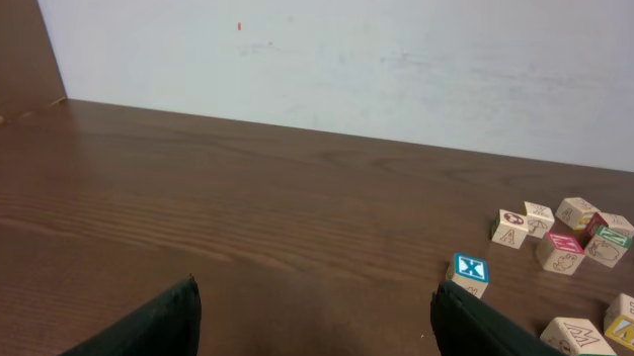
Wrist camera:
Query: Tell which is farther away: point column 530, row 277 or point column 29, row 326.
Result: point column 530, row 277
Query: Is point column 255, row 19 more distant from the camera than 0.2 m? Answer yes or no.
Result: Yes.
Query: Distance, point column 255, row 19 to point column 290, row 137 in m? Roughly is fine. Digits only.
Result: 0.20
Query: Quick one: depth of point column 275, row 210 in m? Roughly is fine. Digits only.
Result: 0.40
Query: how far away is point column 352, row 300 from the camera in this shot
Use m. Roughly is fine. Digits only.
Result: 0.30
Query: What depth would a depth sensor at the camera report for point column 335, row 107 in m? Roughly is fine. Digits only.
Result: 0.60
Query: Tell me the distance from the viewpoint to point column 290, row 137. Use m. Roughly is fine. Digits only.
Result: 0.59
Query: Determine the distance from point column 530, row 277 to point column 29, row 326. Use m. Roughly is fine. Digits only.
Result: 0.45
